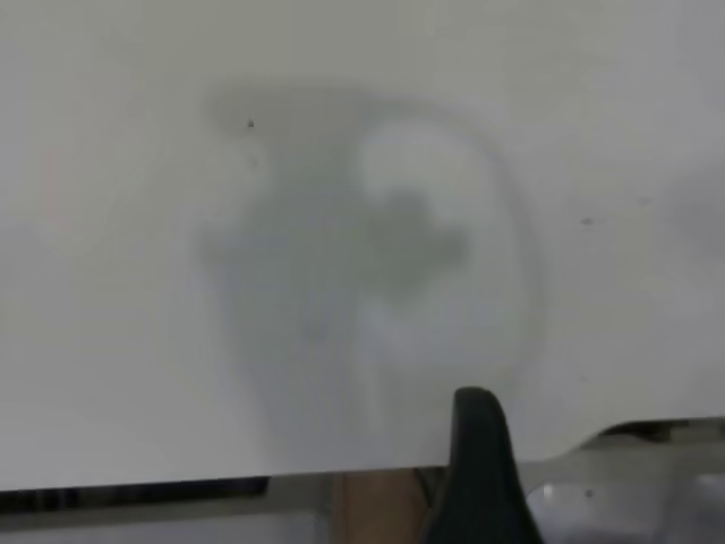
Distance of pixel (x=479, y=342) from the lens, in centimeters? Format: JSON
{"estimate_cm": 45.1}
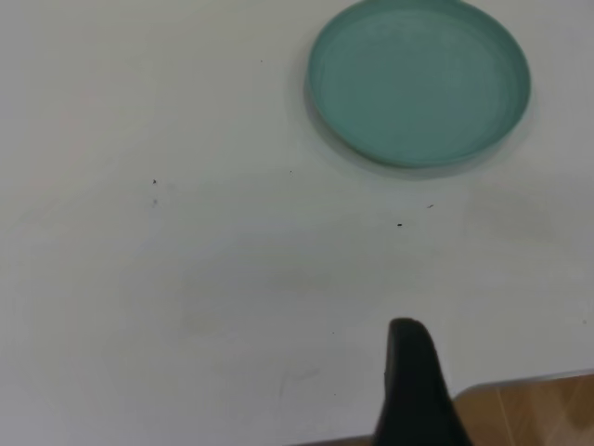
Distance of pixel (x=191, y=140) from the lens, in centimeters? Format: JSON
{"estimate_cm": 50.9}
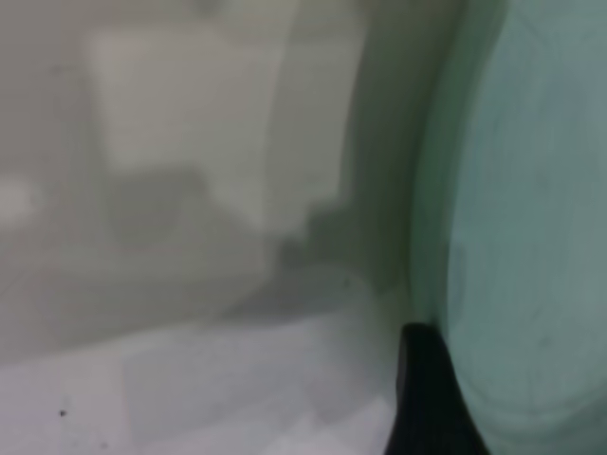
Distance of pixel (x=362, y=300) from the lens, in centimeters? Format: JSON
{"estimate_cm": 14.2}
